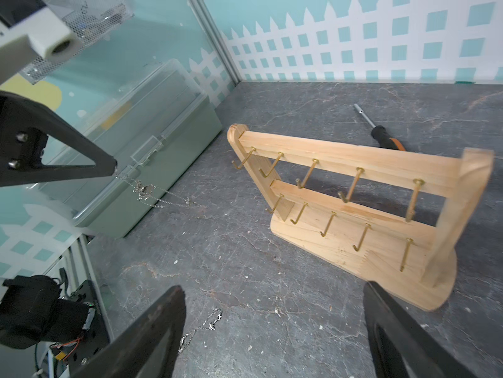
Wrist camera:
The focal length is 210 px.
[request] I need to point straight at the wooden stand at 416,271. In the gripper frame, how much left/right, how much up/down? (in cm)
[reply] It's 17.5 centimeters to the right and 11.7 centimeters down in the gripper's frame.
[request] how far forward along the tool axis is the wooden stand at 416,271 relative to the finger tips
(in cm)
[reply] Around 12.5 centimeters to go.
